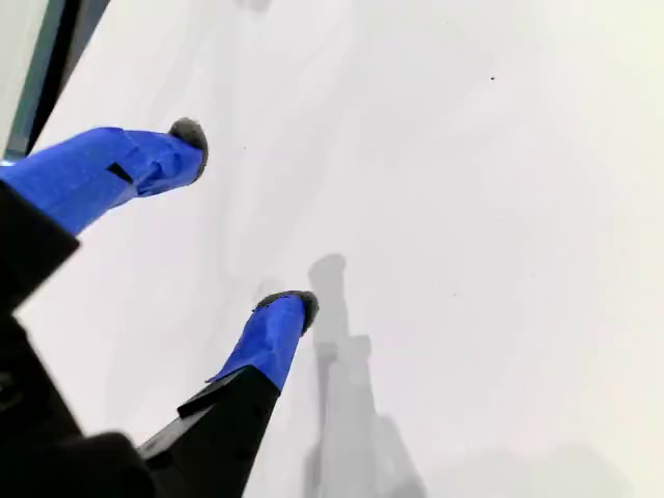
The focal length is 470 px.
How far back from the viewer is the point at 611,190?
0.118 metres

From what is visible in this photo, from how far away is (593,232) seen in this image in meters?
0.119

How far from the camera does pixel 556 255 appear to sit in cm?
12.3

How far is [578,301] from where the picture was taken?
0.118 metres

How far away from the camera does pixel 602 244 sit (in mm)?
117

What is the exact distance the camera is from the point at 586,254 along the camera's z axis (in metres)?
0.119

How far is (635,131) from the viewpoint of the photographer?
117mm
